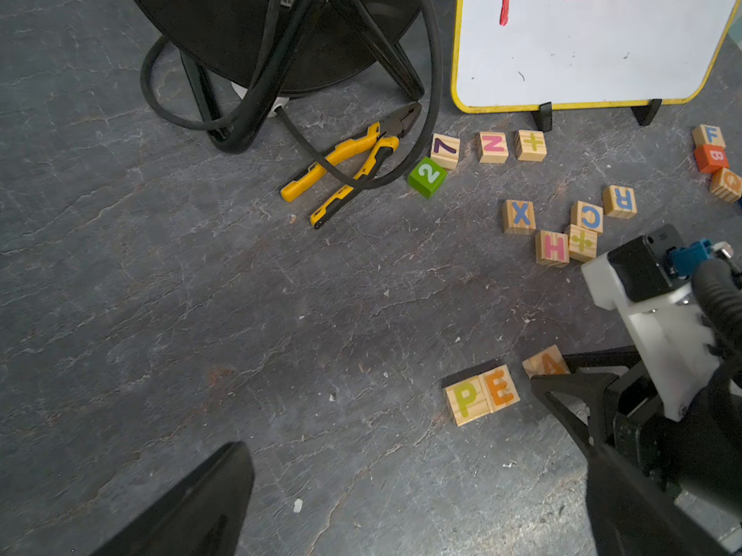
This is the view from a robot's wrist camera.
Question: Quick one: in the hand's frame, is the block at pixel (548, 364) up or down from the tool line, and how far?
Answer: down by 0.13 m

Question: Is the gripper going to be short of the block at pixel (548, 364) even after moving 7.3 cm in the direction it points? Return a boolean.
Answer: true

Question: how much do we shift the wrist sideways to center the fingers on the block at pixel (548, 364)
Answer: right by 0.12 m

